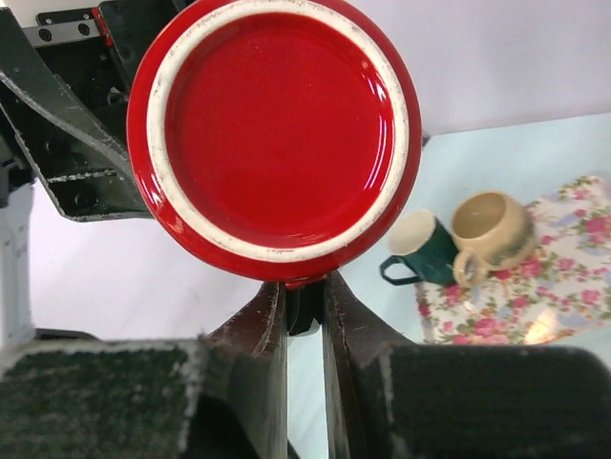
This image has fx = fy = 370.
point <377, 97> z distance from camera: 11 centimeters
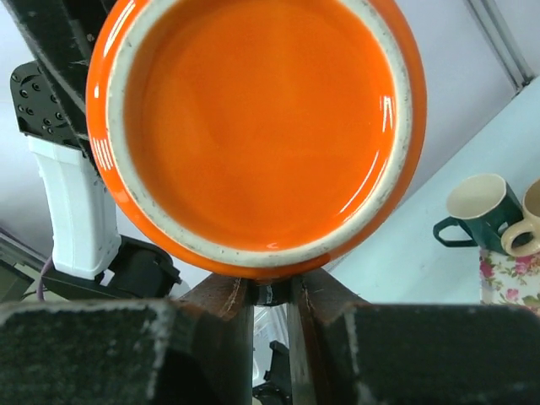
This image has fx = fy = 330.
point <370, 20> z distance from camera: 8 centimeters
